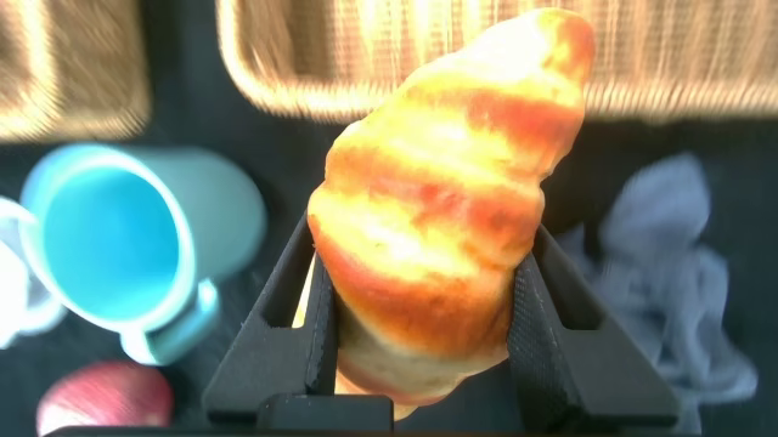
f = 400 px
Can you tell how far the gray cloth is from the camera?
201 millimeters
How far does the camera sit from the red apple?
249 millimeters
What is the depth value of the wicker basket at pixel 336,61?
232 millimeters
